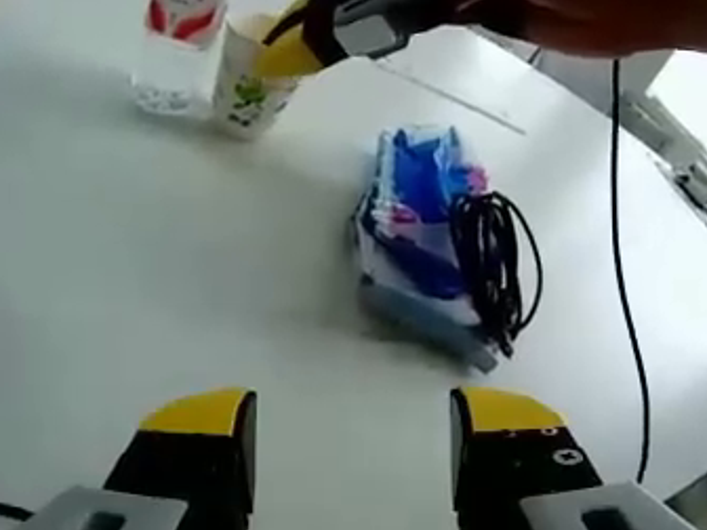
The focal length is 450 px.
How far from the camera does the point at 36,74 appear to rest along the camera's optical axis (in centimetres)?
24.4

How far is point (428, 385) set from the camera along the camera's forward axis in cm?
25.0

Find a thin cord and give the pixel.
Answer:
(615, 238)

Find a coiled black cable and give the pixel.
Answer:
(499,255)

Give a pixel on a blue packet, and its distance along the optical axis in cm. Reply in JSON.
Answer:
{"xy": [409, 223], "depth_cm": 30.4}

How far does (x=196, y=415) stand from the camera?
0.096 meters

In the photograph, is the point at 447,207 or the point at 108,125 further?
the point at 447,207

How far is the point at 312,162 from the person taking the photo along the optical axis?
0.336 meters

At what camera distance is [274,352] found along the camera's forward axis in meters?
0.220

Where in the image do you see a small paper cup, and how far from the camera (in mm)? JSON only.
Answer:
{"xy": [247, 97], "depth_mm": 281}

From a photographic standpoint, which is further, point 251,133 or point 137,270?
point 251,133

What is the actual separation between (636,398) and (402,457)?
266 mm

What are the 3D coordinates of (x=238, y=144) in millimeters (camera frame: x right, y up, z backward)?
(-84, 86, -307)

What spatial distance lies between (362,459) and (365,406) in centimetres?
3.0

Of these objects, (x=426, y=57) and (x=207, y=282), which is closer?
(x=207, y=282)

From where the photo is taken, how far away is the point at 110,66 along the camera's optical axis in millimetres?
291

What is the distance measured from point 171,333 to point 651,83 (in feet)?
10.640

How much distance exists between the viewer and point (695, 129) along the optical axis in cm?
209.7

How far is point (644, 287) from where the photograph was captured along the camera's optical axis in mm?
511

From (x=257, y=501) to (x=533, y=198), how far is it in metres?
0.457

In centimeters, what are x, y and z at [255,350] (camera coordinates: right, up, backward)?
(-4.8, -4.3, -21.5)
